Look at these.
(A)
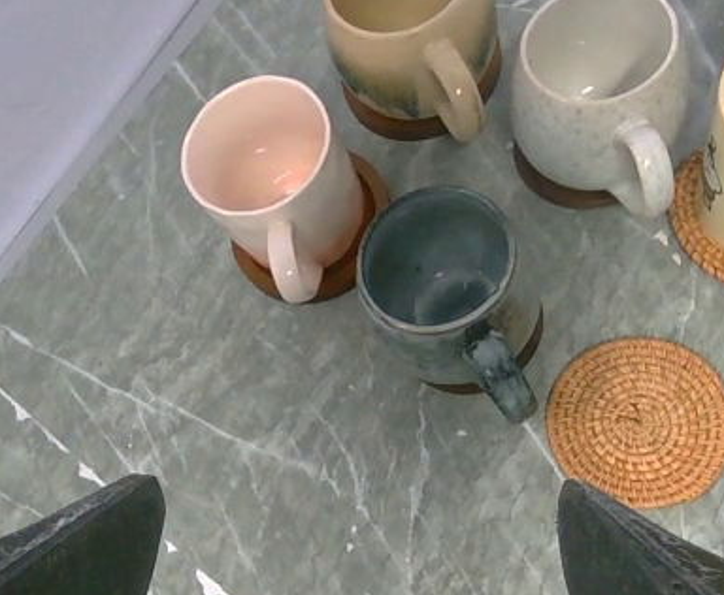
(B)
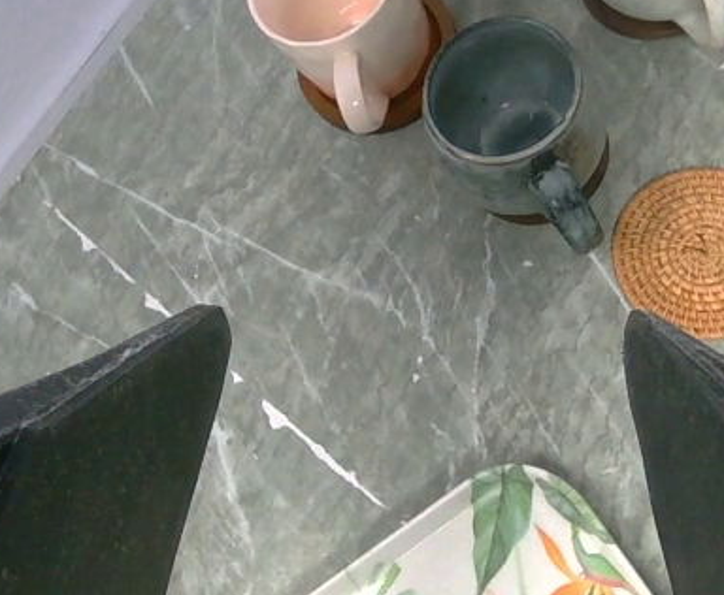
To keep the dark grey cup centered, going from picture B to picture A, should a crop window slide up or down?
down
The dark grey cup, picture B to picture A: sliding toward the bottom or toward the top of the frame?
toward the bottom
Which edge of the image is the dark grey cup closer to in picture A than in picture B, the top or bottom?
bottom
